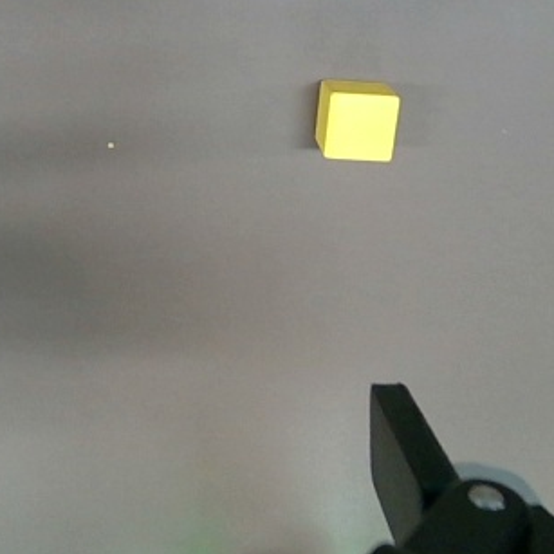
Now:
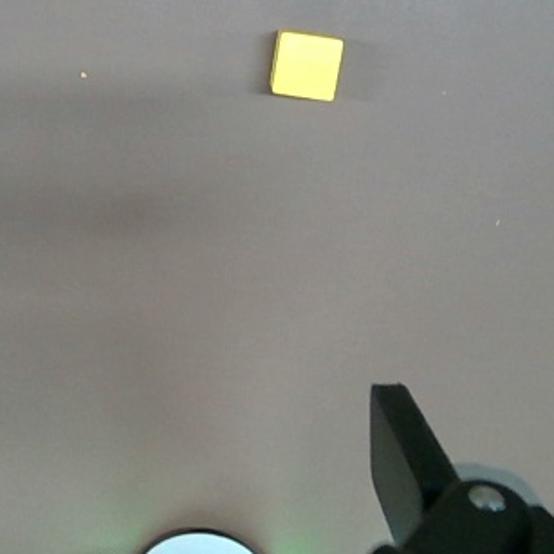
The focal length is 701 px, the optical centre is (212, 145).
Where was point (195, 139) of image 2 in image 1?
[238, 201]
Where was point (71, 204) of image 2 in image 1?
[109, 278]
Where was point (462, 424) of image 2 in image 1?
[531, 455]
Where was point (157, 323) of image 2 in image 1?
[211, 387]
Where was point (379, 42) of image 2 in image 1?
[432, 83]
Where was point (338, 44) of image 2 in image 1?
[393, 101]
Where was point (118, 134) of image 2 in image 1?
[153, 202]
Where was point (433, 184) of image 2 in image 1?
[495, 225]
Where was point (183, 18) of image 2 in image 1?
[215, 76]
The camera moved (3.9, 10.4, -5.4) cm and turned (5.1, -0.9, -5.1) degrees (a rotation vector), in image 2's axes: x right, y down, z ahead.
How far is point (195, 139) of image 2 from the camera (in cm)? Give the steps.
Same point in image 1: (238, 201)
Lens distortion: small
Without the rotation = (238, 201) rotated by (-5.1, 0.9, 5.1) degrees = (241, 267)
Disparity in y = 267 - 139 = 128 px
Pixels from centre = 267 - 145 = 122 px
Depth = (focal length * move down - pixels from centre * move ahead) / disparity = (701 * 10.4 - 122 * (-5.4)) / 128 = (7290.4 - (-658.8)) / 128 = 7949.2 / 128 = 62.1 cm
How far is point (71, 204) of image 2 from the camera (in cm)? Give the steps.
Same point in image 1: (109, 278)
Lens distortion: small
Without the rotation = (109, 278) rotated by (-5.1, 0.9, 5.1) degrees = (104, 334)
Disparity in y = 334 - 204 = 130 px
Pixels from centre = 334 - 145 = 189 px
Depth = (focal length * move down - pixels from centre * move ahead) / disparity = (701 * 10.4 - 189 * (-5.4)) / 130 = (7290.4 - (-1020.6)) / 130 = 8311 / 130 = 63.9 cm
